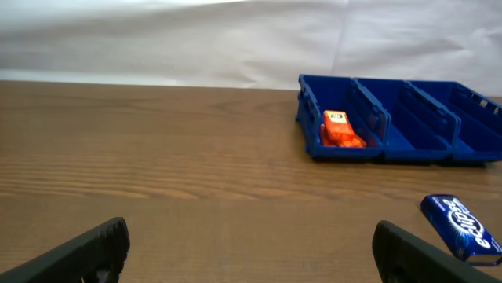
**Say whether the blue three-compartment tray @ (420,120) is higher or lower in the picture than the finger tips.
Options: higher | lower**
higher

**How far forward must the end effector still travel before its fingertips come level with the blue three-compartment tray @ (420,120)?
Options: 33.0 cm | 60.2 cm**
33.0 cm

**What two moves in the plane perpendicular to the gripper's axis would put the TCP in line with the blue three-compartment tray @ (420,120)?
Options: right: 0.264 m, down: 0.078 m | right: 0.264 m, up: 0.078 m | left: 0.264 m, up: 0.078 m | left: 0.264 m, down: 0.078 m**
right: 0.264 m, down: 0.078 m

